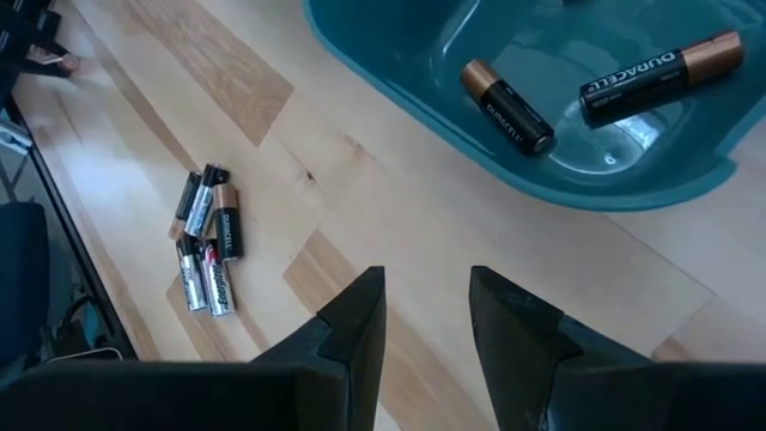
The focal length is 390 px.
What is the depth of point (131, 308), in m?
0.301
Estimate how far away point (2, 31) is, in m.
0.391
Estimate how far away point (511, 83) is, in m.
0.175
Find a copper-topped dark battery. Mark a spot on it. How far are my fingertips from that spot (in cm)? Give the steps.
Where the fingertips would meet: at (424, 286), depth ≈ 10.9 cm
Copper-topped dark battery: at (528, 131), depth ≈ 15.7 cm
Forward = object depth - fingertip depth = 15.7 - 10.9 = 4.8 cm
Right of the fingertips ≈ 4.7 cm
Down from the fingertips ≈ -5.4 cm
Total distance = √(forward² + right² + down²) = √(4.8² + 4.7² + (-5.4)²) = 8.6 cm
